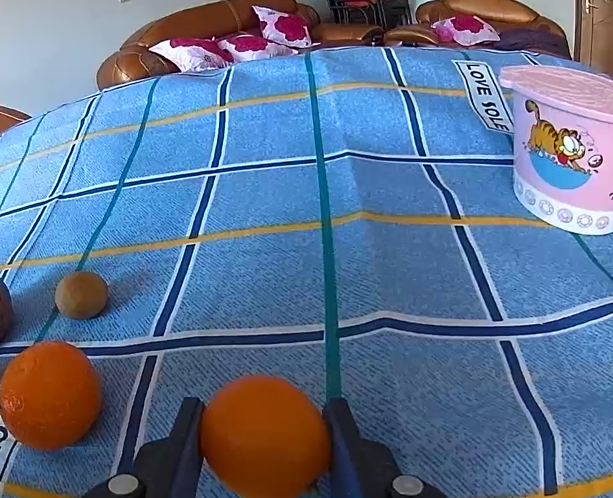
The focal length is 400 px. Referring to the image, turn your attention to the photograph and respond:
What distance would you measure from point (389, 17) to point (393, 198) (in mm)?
3827

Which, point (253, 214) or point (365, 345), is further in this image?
point (253, 214)

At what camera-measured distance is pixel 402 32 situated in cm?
287.1

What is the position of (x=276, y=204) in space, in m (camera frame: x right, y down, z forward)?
(-0.018, -0.027, 0.246)

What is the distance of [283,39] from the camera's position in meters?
2.625

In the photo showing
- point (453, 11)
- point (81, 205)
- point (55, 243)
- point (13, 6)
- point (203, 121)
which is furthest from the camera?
point (453, 11)

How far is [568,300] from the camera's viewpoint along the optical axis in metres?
0.165

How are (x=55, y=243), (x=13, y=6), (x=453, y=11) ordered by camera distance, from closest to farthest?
(x=55, y=243), (x=13, y=6), (x=453, y=11)

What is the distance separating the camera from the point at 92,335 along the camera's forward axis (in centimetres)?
17.8

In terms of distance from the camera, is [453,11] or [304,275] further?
[453,11]

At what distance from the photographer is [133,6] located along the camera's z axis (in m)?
2.226

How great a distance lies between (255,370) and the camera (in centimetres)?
15.1

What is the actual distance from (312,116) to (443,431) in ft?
0.860

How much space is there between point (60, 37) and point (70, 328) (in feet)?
8.590

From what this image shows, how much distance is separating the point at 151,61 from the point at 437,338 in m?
2.474

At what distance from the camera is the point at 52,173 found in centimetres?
32.2

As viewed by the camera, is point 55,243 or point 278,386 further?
point 55,243

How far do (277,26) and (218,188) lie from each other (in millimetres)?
2904

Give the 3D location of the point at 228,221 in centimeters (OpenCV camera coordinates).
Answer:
(-4.7, -1.7, 23.9)

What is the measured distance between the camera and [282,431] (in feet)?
0.305

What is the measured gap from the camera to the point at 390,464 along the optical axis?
79 mm

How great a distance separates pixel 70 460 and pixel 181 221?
0.162 meters

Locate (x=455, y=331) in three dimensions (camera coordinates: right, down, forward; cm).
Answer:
(6.4, 3.3, 15.8)
